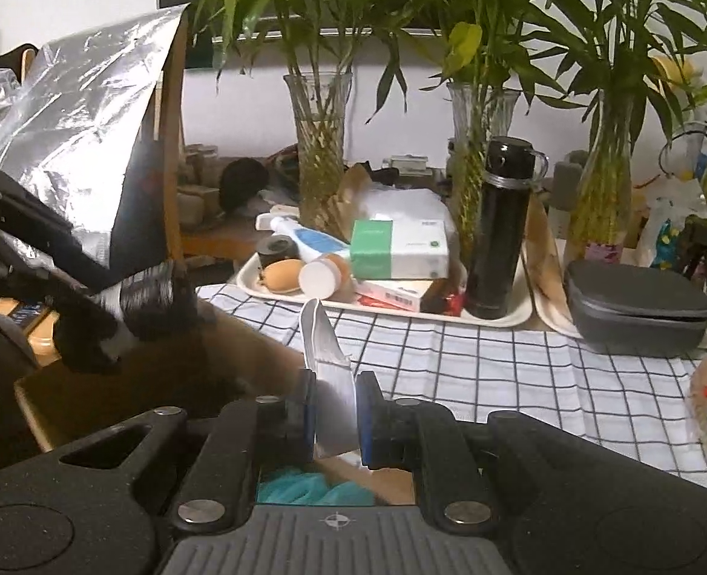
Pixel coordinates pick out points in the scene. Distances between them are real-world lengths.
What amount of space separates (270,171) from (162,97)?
0.386 m

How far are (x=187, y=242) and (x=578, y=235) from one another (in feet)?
2.765

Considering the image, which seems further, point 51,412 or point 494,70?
point 494,70

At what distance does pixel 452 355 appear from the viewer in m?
0.542

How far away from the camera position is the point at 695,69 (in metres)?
0.832

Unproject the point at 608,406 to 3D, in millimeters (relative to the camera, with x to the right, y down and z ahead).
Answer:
(292, 137, 448)

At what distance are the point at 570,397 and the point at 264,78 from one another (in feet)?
3.837

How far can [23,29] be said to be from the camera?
1.207 m

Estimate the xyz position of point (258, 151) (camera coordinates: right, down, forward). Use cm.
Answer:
(-28.8, -41.3, 132.0)

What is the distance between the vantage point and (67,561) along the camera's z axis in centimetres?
4.0

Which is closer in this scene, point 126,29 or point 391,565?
point 391,565

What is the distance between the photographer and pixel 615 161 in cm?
61.4

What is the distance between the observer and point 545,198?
0.950 meters

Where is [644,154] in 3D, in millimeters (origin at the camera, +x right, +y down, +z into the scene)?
(790, -350, 1001)

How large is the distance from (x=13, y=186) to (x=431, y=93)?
3.577 feet

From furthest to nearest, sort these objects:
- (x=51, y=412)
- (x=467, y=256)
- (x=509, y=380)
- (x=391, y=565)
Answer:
(x=467, y=256)
(x=509, y=380)
(x=51, y=412)
(x=391, y=565)

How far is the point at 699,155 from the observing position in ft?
3.029

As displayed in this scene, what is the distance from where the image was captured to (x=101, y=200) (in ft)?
2.163

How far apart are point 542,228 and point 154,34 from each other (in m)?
0.770

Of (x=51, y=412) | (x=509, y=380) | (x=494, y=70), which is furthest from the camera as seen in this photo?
(x=494, y=70)

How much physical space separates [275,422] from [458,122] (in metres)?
0.638

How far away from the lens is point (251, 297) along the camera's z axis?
638mm
